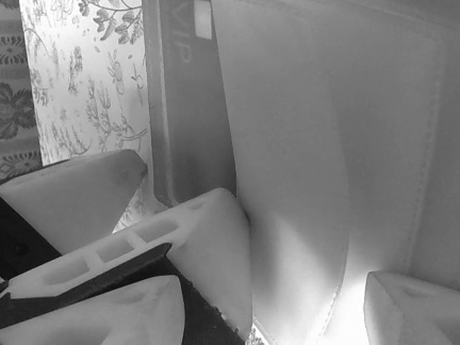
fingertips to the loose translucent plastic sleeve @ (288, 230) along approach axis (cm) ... 2.3
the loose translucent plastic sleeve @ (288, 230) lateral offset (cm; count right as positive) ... +0.4
